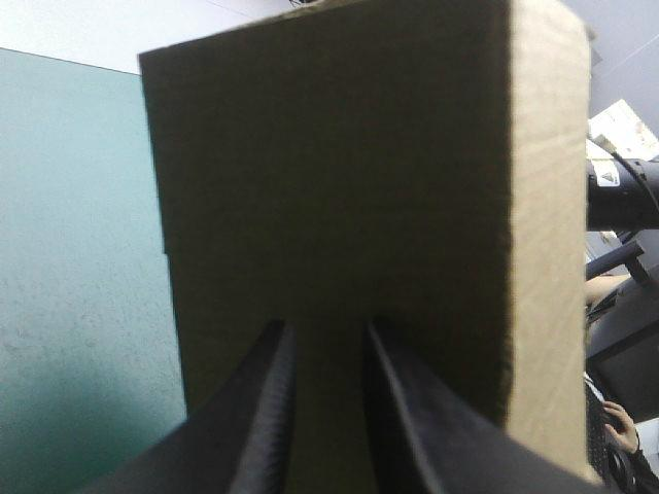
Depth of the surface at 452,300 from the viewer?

110 mm.

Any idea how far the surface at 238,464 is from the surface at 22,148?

500 mm.

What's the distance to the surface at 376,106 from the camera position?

110 mm.

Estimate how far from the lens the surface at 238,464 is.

64 mm.

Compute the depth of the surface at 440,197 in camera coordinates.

107 mm.

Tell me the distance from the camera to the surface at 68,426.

367 mm.

